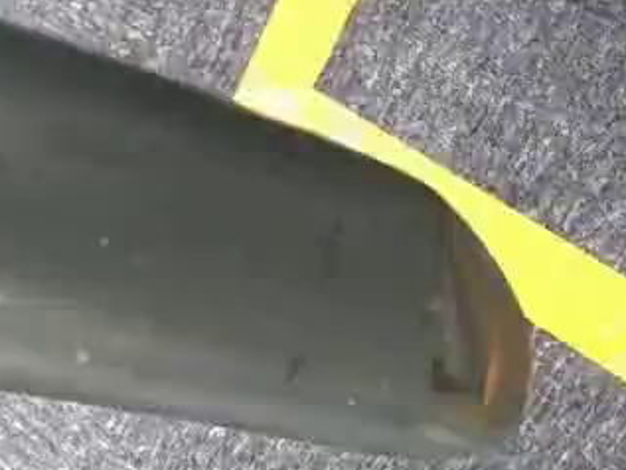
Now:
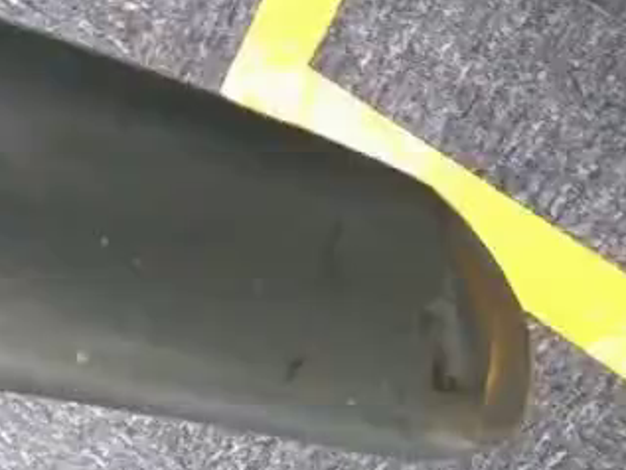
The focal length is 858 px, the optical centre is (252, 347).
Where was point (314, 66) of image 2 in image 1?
[320, 87]
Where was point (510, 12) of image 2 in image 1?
[516, 29]
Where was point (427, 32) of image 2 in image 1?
[433, 51]
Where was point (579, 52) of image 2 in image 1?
[587, 66]
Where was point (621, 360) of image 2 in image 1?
out of view
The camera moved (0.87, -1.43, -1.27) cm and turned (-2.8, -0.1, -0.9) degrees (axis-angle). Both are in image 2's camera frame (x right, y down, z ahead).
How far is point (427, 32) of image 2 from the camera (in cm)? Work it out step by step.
Same point in image 1: (433, 51)
Lens distortion: small
With the camera's turn undone = (433, 51) rotated by (2.8, 0.1, 0.9) degrees = (443, 6)
Parallax in y = 6 - 32 = -26 px
Pixels from centre = 6 - 347 = -341 px
Depth = (focal length * move down - pixels from centre * move ahead) / parallax = (858 * (-1.43) - (-341) * (-1.27)) / (-26) = (-1226.94 - 433.07) / (-26) = -1660.01 / (-26) = 63.8 cm
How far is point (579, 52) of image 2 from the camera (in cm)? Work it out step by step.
Same point in image 1: (587, 66)
Lens distortion: small
With the camera's turn undone = (587, 66) rotated by (2.8, 0.1, 0.9) degrees = (599, 24)
Parallax in y = 24 - 52 = -28 px
Pixels from centre = 24 - 347 = -323 px
Depth = (focal length * move down - pixels from centre * move ahead) / parallax = (858 * (-1.43) - (-323) * (-1.27)) / (-28) = (-1226.94 - 410.21) / (-28) = -1637.15 / (-28) = 58.5 cm
